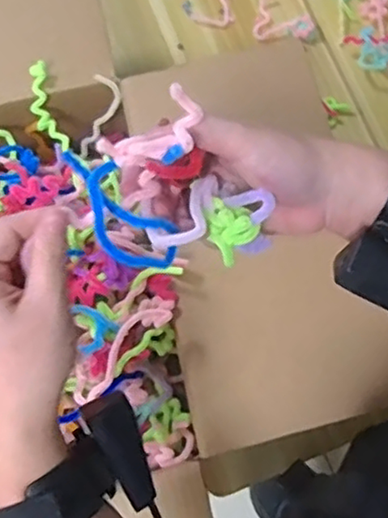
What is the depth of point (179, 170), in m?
0.33
